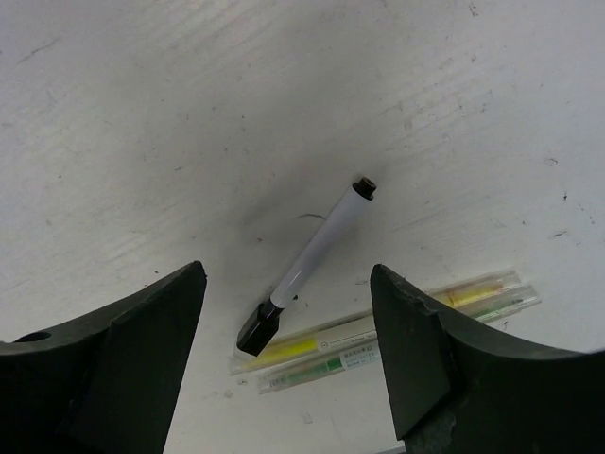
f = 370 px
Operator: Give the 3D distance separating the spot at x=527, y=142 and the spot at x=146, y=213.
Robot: About 15.6 centimetres.
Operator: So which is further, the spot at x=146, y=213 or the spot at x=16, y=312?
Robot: The spot at x=16, y=312.
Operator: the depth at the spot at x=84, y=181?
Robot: About 15.1 centimetres.
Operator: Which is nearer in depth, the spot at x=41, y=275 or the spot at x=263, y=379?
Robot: The spot at x=41, y=275.
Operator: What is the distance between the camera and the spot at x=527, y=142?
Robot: About 14.0 centimetres.
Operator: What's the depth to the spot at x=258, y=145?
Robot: About 14.2 centimetres.
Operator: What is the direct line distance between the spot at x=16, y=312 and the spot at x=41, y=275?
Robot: About 3.3 centimetres.
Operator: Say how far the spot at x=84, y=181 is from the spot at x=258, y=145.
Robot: About 7.4 centimetres.
